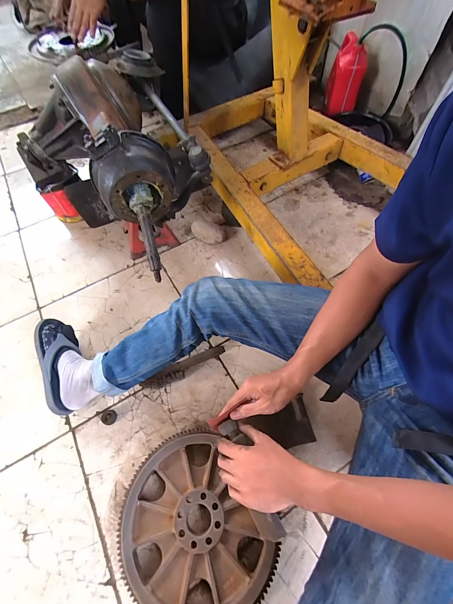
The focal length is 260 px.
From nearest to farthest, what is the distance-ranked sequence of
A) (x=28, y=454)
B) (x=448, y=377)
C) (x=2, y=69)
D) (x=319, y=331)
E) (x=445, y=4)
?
(x=448, y=377) < (x=319, y=331) < (x=28, y=454) < (x=445, y=4) < (x=2, y=69)

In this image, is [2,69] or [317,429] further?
[2,69]

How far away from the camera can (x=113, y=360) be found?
57.9 cm

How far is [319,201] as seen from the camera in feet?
3.29

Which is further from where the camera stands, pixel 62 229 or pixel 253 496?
pixel 62 229

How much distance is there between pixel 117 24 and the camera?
1.04 metres

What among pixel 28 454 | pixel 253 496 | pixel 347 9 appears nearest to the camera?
pixel 253 496

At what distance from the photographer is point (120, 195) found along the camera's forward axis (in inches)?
22.48

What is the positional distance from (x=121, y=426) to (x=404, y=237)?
69.4 cm

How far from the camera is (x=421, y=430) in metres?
0.36

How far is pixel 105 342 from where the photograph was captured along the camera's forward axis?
76.0 cm

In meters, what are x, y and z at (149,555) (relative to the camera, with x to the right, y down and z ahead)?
(-0.156, 0.511, 0.525)

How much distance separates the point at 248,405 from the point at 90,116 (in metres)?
0.83

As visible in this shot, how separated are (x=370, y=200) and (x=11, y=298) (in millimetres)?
1296

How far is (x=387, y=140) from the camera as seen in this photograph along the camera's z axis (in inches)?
40.94

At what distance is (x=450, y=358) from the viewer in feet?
1.01

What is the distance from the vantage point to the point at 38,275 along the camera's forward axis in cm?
88.2

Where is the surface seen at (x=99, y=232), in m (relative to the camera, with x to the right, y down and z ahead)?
(-0.474, -0.261, 0.973)

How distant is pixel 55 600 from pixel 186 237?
948mm

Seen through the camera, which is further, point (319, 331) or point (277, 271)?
point (277, 271)

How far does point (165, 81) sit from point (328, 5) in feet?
1.63

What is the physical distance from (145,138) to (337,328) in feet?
1.86

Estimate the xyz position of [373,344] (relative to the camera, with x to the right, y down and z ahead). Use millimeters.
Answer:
(237, 68, 420)
